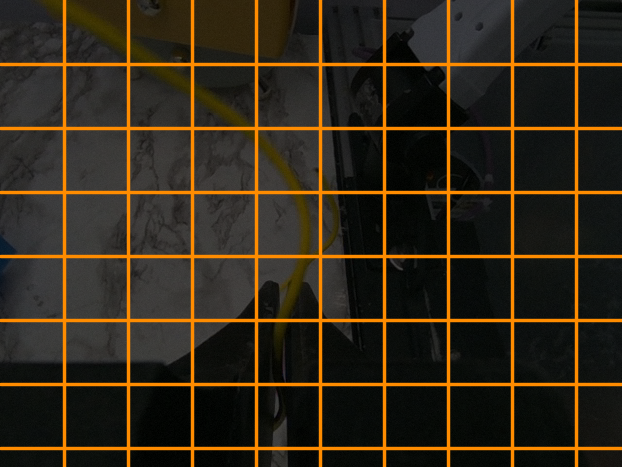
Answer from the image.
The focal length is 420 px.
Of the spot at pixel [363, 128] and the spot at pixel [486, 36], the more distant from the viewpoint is the spot at pixel [363, 128].
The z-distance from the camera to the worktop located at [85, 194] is 40 cm.
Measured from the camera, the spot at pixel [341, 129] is 48 cm away.
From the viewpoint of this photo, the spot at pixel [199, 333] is 35 cm away.
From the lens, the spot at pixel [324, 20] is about 60 cm away.
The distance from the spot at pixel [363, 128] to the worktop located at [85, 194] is 30 cm.
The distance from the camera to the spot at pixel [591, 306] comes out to 39 cm.
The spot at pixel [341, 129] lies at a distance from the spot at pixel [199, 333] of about 27 cm.
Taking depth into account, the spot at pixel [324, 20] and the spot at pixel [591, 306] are 49 cm apart.
